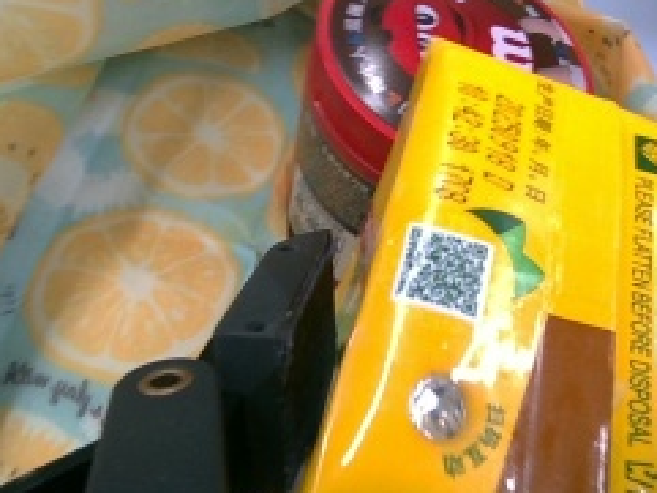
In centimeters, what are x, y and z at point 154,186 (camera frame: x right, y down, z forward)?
(-5.1, -1.8, 18.6)

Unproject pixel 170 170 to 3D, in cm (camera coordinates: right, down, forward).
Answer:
(-4.7, -2.3, 18.9)

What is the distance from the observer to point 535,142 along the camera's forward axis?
3.07 inches

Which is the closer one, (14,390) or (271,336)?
(271,336)

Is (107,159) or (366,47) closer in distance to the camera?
(366,47)

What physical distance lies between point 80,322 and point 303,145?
0.074 meters

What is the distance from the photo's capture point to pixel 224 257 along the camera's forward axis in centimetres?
17.8

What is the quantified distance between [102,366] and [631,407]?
133 mm

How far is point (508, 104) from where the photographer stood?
3.16 inches

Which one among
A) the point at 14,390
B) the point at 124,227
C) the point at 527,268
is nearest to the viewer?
the point at 527,268

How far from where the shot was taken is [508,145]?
7.7 cm

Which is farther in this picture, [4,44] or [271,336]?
[4,44]

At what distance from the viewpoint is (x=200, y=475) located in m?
0.055

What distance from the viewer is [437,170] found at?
0.072 m

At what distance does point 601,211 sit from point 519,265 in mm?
18

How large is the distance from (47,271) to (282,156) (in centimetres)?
7.5

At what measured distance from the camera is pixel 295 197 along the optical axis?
167mm

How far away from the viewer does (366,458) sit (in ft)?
0.179

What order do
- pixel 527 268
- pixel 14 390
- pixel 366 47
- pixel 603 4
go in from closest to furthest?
1. pixel 527 268
2. pixel 366 47
3. pixel 14 390
4. pixel 603 4

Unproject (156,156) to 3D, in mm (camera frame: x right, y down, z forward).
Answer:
(-51, -27, 191)

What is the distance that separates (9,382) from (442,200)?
130 mm

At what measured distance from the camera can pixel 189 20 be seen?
0.577 ft

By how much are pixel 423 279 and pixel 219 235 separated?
0.127 m
